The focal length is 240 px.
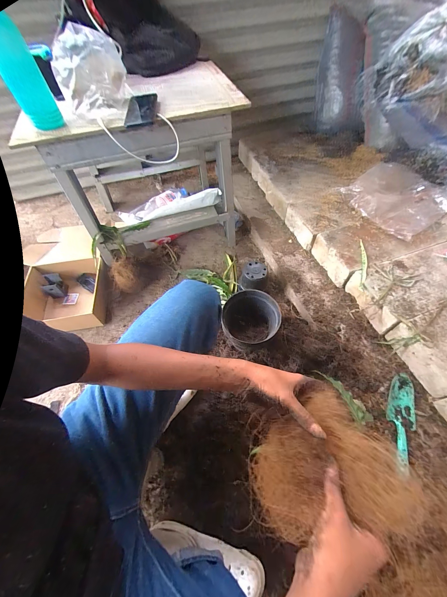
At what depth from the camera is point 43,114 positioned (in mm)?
535

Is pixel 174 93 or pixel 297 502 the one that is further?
pixel 174 93

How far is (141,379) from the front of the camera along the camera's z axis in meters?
0.392

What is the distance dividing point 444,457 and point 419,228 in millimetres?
751

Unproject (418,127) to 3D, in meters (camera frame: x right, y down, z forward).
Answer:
(0.807, -0.707, 0.994)

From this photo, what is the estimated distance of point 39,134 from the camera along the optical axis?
55.3cm

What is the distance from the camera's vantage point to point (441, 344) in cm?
65.3

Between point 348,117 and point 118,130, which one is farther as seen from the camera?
point 348,117

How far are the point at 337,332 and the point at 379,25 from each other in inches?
56.24

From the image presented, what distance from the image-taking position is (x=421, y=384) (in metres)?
0.694

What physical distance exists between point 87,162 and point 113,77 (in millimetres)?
197

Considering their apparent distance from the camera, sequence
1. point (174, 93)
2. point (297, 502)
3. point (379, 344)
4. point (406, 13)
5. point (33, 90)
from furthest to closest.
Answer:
point (406, 13)
point (379, 344)
point (174, 93)
point (33, 90)
point (297, 502)

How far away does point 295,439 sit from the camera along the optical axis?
14.10 inches

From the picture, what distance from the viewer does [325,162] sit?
1.186 meters

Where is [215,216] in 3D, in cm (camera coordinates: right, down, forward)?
(-3.1, -31.9, 94.2)

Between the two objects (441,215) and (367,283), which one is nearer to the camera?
(367,283)

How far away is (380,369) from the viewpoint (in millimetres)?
725

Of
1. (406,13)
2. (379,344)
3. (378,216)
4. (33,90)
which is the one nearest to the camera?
(33,90)

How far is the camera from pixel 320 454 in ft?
1.113

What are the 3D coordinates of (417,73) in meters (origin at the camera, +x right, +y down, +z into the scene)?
(0.713, -0.827, 0.883)

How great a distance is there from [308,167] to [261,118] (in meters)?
0.382

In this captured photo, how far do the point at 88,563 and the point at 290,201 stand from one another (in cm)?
114.4

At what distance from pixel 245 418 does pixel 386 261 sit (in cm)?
70.1
